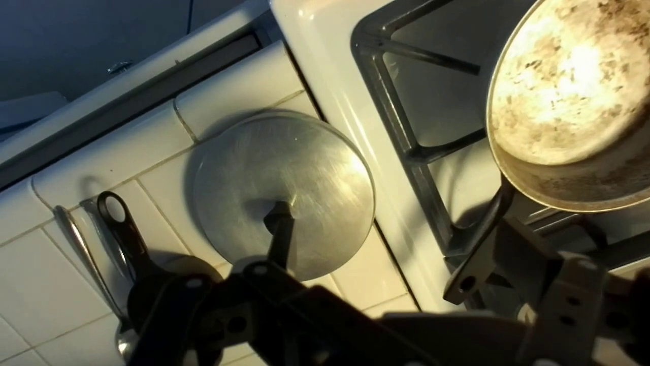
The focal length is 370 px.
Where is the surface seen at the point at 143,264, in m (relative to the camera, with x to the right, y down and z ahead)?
(-0.154, 0.066, 0.312)

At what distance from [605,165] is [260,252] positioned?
0.29m

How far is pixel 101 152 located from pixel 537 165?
368 mm

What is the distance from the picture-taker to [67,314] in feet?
1.28

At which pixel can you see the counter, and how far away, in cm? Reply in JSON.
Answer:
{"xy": [51, 270], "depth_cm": 37.2}

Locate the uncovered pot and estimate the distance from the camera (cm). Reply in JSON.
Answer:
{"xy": [569, 111], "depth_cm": 28.4}

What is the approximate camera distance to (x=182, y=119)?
315mm

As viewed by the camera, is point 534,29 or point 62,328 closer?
point 534,29

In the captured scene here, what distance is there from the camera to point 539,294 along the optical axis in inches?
5.07

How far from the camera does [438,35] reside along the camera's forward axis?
0.29 meters

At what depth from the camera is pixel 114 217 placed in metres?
0.31

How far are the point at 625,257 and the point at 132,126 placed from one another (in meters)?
0.43

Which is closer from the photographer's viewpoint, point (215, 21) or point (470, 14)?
point (470, 14)

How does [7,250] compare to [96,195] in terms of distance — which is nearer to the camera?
[96,195]

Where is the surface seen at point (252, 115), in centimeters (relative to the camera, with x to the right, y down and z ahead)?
(-6.3, -5.9, 31.1)

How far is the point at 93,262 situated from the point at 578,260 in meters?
0.40

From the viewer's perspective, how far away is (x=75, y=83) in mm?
1239

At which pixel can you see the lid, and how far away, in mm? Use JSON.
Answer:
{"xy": [292, 170], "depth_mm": 303}

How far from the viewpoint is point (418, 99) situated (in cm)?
31.3

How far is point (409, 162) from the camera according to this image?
32.6 centimetres

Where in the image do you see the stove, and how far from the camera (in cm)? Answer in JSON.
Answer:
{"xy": [320, 56], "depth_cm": 29.6}
